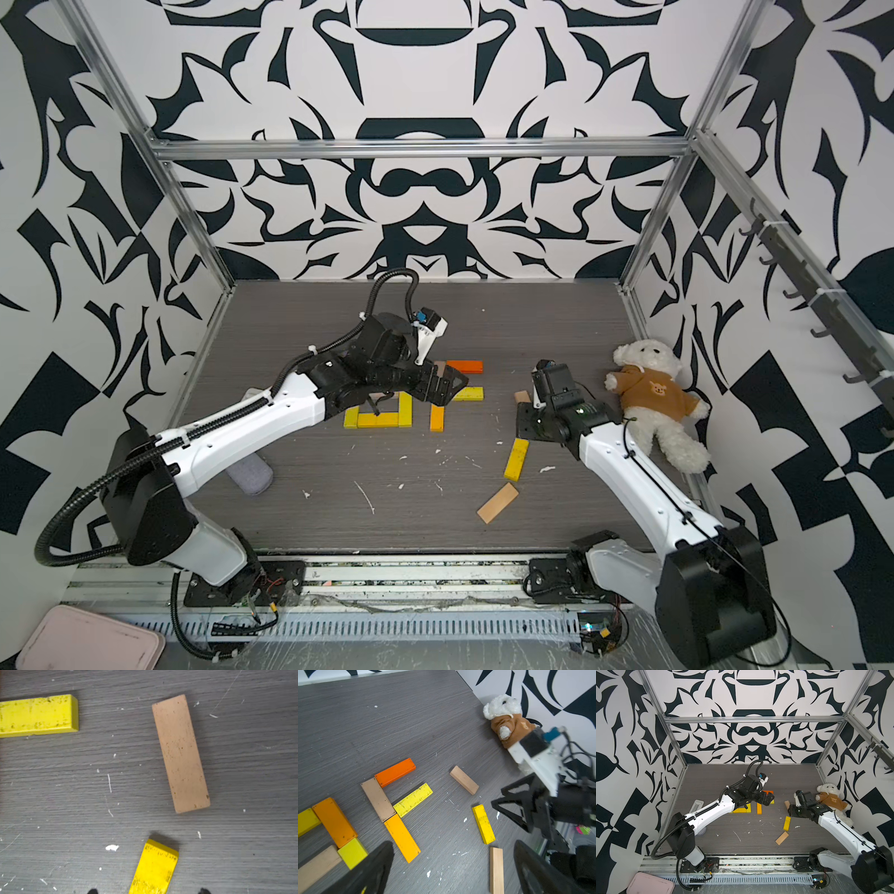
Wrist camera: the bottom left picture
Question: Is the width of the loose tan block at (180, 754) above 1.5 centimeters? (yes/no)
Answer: Yes

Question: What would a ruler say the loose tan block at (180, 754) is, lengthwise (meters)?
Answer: 0.090 meters

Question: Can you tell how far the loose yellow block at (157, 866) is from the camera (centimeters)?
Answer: 17.4 centimeters

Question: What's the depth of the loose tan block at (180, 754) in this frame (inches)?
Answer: 6.8 inches

